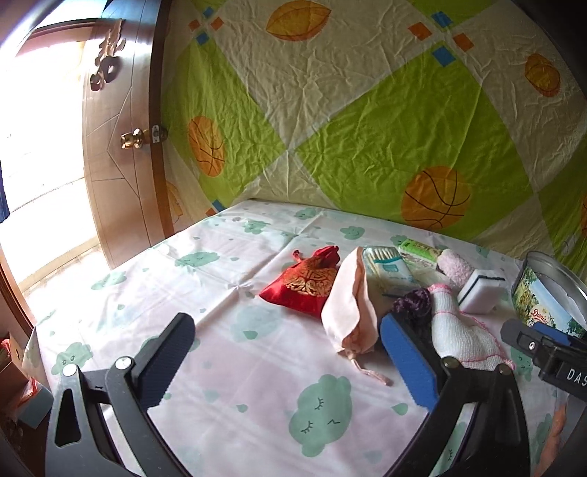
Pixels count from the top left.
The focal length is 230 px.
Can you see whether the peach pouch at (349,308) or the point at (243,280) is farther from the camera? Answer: the point at (243,280)
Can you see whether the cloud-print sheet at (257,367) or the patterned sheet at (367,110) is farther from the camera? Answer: the patterned sheet
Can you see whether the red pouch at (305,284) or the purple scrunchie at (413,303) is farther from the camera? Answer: the red pouch
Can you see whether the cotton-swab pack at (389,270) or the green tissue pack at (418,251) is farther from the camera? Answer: the green tissue pack
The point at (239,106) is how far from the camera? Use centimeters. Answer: 42.9 cm
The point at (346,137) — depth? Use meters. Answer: 0.379 m
